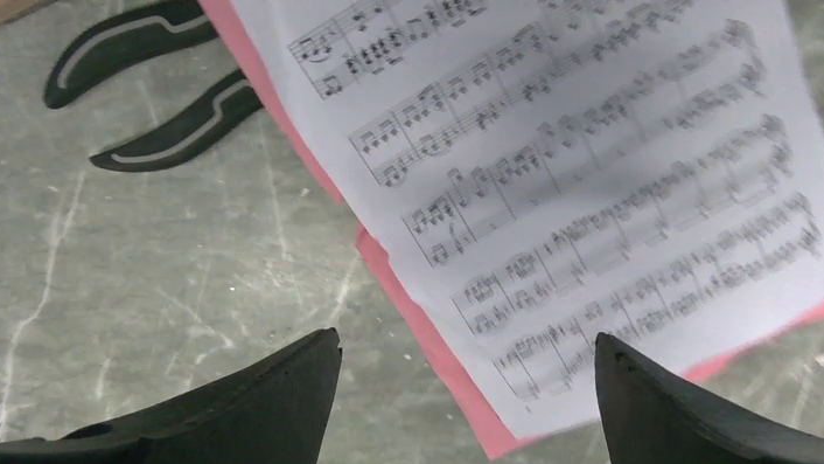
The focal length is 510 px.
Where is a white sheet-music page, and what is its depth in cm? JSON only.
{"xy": [575, 177], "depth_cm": 24.0}
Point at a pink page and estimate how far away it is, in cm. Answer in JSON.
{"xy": [479, 411], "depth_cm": 28.5}
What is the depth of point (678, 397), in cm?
9.5
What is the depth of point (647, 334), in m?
0.271
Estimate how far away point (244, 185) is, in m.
0.236
